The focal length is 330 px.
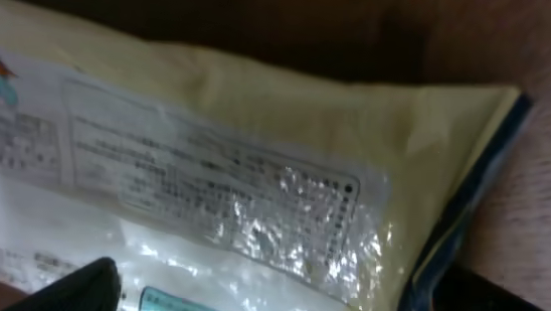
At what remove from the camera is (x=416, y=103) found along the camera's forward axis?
76mm

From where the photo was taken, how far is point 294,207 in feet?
0.290

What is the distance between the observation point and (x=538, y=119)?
7.6 centimetres

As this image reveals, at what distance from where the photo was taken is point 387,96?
0.078 metres

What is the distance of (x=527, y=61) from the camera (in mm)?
73

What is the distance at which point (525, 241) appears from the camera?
85 millimetres

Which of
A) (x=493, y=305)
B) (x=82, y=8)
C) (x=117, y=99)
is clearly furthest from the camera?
(x=82, y=8)

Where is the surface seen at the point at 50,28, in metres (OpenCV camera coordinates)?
(-0.066, -0.037, 0.094)

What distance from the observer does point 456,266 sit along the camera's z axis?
0.086 metres

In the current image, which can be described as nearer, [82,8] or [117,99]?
[117,99]

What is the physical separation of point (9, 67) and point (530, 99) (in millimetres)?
143

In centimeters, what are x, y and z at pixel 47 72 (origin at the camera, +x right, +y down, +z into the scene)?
(-6.8, -2.5, 9.6)

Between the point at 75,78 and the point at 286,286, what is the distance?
86 millimetres

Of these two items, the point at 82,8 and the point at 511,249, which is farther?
the point at 82,8

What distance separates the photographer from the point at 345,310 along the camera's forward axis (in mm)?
92

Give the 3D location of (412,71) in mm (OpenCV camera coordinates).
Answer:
(35, -21, 83)

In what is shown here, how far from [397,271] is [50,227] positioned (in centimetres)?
11.8

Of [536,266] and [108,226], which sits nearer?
[536,266]

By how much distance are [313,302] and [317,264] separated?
1.3 centimetres

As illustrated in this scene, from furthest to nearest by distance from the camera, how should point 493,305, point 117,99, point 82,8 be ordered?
point 82,8, point 117,99, point 493,305

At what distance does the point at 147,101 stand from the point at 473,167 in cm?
8.5

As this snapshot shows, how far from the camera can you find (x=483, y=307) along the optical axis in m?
0.073

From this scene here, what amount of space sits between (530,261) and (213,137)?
0.091 meters
